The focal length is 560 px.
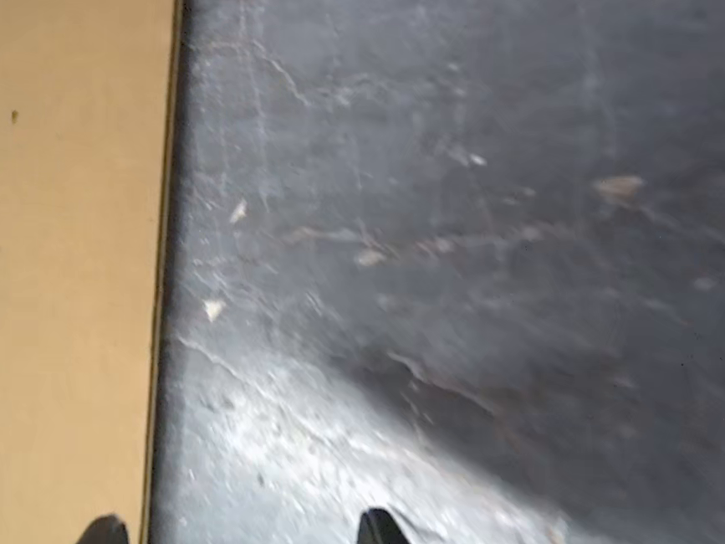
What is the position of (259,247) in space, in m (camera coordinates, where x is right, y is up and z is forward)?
(-0.027, 0.006, 0.142)

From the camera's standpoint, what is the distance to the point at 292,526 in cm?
15.0

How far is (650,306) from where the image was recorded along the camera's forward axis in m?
0.123

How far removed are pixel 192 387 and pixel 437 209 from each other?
3.16 inches

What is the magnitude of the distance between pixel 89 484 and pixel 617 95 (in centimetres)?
16.4

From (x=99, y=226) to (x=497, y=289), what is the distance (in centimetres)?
10.3

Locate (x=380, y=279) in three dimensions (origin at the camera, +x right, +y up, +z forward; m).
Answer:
(0.003, -0.001, 0.135)

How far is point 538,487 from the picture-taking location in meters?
0.133

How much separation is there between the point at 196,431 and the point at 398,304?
0.068 meters

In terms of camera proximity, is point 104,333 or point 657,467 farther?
point 104,333

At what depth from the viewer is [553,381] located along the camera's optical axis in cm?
12.9

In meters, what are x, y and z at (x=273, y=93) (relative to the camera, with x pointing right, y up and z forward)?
(-0.023, 0.041, 0.135)

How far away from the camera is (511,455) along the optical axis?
0.439 feet

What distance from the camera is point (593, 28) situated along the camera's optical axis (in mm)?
118

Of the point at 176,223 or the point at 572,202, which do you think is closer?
the point at 572,202

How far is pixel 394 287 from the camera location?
0.442ft

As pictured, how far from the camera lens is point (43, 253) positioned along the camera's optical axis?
0.152 metres

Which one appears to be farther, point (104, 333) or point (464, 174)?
point (104, 333)

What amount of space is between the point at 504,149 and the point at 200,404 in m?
0.098

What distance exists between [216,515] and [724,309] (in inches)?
4.96

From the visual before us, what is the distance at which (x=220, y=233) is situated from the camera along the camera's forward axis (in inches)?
5.66
